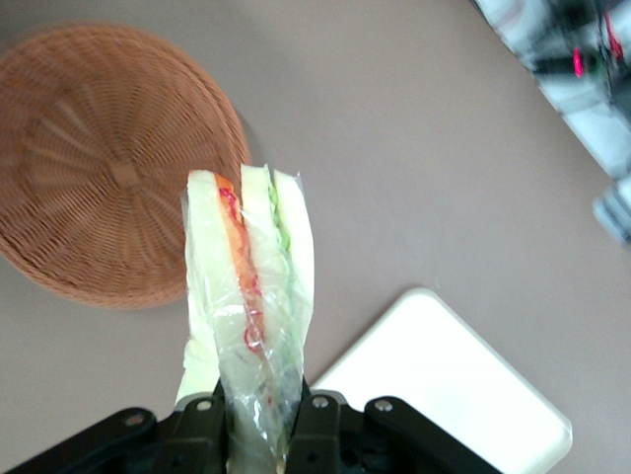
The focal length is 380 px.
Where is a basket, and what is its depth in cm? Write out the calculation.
Position in the image: (109, 168)
Endpoints: (125, 28), (125, 307)
Size in pixels = 307 − 28 = 279 px
Physical size ≈ 29.1 cm
Distance from the camera = focal length × physical size ÷ size in pixels = 380 × 29.1 ÷ 279 = 39.6 cm
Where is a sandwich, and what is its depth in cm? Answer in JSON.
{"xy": [248, 297], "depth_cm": 13.5}
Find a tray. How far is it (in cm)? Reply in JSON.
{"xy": [463, 396], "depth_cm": 56.0}
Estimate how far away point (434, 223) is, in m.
0.502
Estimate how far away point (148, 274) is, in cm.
45.7
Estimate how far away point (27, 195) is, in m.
0.432
